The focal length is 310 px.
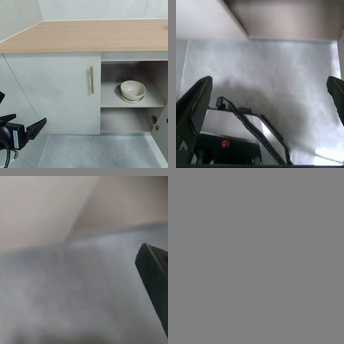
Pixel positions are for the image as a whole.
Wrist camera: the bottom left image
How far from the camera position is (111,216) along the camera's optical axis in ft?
2.517

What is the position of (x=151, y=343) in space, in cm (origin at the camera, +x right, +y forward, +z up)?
(15.9, 81.6, -20.5)

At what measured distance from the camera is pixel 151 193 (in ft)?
2.695

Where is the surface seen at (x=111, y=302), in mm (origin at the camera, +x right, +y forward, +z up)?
(64, 823, -109)

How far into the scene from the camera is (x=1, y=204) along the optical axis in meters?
0.485

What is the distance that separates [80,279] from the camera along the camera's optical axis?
82.2cm

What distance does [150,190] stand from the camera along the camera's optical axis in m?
0.823

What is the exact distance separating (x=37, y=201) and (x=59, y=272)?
0.323 m

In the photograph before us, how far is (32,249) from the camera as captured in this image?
812 millimetres

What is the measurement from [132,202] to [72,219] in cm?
21.8

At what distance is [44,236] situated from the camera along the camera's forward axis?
670 millimetres

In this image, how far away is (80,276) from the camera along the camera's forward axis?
0.824 metres

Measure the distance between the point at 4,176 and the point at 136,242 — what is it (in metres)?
0.554

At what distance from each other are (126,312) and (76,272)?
0.519ft

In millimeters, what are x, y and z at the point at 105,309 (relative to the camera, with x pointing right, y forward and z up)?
(50, 812, -124)

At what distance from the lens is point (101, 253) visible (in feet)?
2.837

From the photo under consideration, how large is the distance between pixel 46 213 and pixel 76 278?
28.8 cm

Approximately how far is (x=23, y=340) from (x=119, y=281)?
0.972 ft
